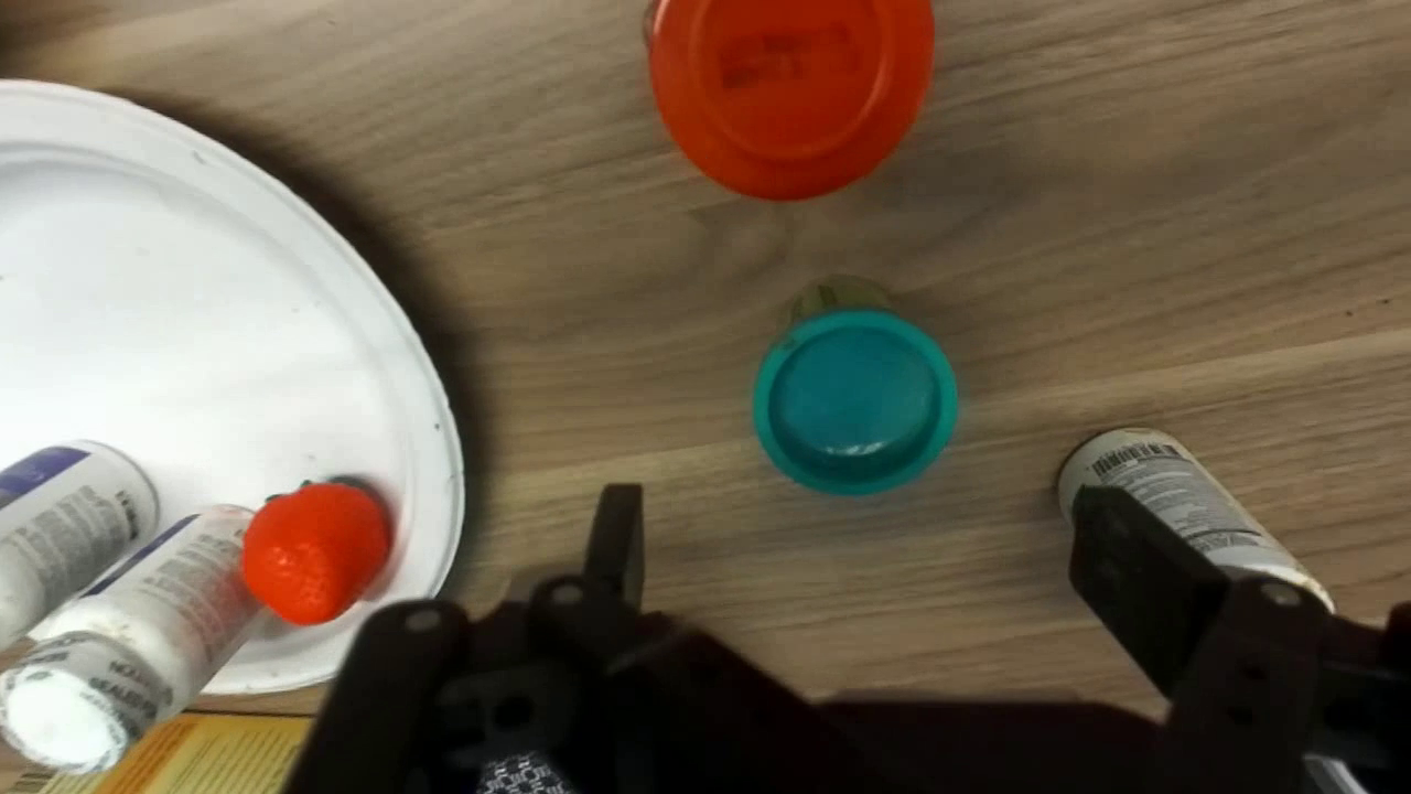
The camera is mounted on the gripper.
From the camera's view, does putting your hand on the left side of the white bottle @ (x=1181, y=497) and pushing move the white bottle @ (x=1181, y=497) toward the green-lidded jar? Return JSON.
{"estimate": "no"}
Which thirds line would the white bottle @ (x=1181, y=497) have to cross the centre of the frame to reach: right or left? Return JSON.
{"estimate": "left"}
